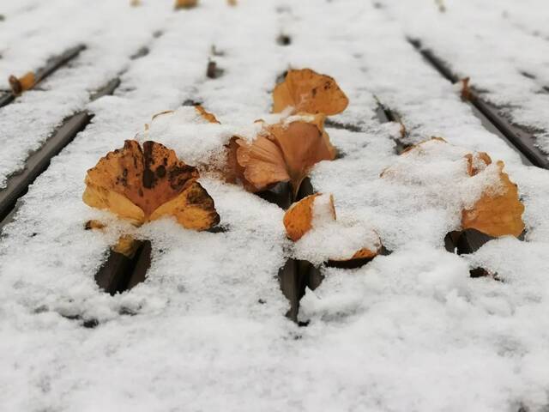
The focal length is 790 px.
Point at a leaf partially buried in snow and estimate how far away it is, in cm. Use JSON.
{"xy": [465, 185], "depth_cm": 35.9}
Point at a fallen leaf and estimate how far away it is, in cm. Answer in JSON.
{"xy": [490, 202], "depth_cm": 34.4}
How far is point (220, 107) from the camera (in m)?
0.487
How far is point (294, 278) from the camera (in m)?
0.328
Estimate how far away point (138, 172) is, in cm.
33.1
